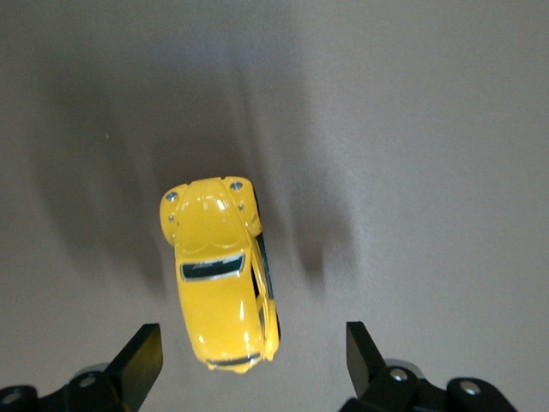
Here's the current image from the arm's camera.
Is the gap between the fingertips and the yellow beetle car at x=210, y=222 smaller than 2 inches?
no
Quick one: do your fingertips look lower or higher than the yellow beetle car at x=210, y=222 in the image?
lower
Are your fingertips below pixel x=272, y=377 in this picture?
no
